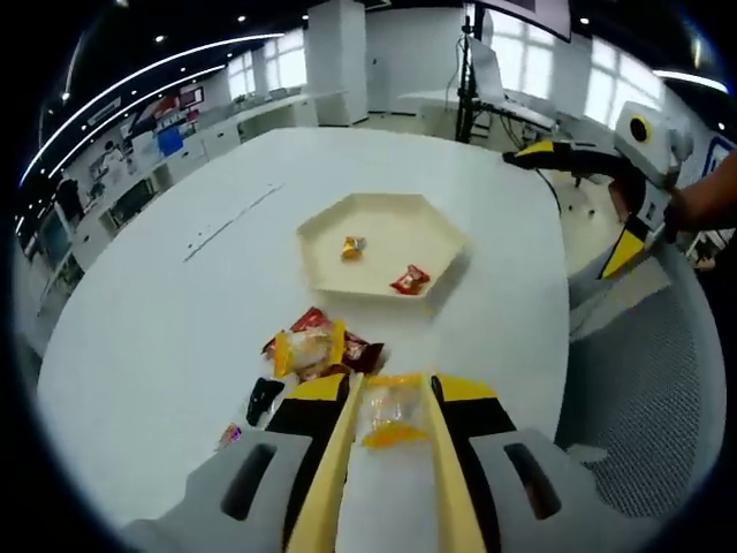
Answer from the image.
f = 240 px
Q1. What depth does the camera see the hexagonal tray at (443, 235) at? Tell me briefly.
A1. 0.324 m, roughly.

Q2. Which sits further from the lens, the spot at (265, 423) or the spot at (438, 84)? Tell me briefly.
A2. The spot at (438, 84) is deeper.

Q3. Is it the case that the spot at (435, 348) is closer to the camera than the spot at (317, 240)? Yes or no?
A3. yes

